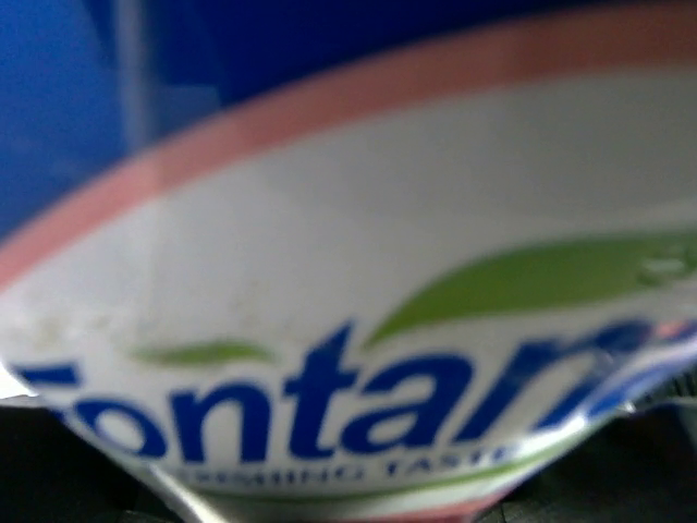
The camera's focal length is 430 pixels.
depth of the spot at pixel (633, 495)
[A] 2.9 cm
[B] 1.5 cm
A
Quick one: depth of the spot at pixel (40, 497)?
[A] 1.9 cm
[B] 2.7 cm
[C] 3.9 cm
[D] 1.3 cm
C
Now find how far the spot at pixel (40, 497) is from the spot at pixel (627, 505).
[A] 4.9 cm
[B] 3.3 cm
A
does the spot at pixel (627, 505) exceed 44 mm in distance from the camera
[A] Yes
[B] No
B
